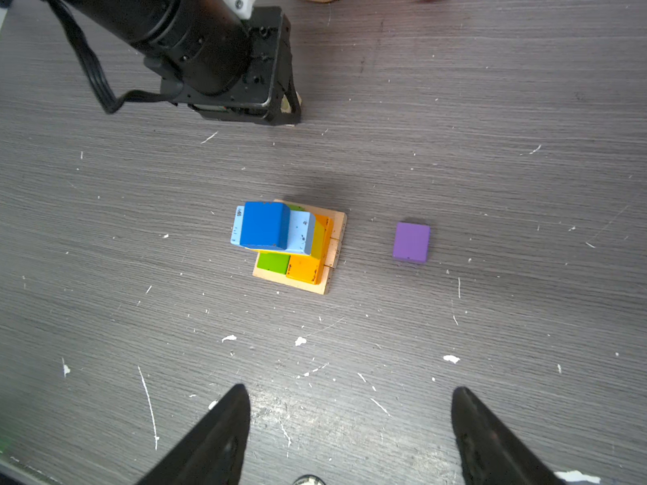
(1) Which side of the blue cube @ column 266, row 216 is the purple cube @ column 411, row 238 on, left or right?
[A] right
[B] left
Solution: A
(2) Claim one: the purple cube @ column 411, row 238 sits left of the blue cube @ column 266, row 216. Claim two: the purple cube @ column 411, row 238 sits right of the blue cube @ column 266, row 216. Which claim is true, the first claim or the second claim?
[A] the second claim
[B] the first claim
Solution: A
